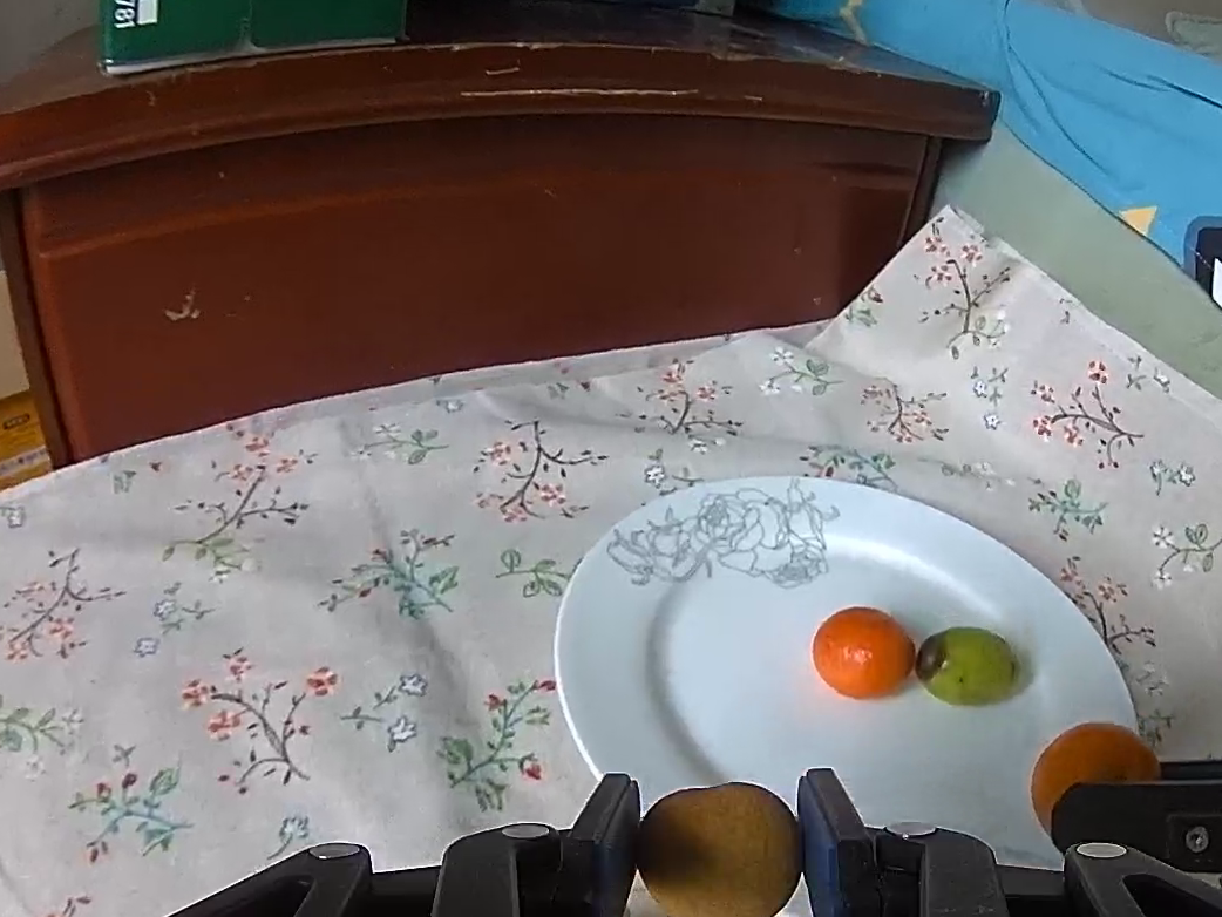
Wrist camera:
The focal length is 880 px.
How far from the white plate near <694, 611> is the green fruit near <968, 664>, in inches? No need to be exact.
Just about 4 in.
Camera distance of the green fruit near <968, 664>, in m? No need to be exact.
Close to 0.28 m.
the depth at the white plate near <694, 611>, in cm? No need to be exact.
I'd say 31 cm.
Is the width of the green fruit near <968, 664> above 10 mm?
yes
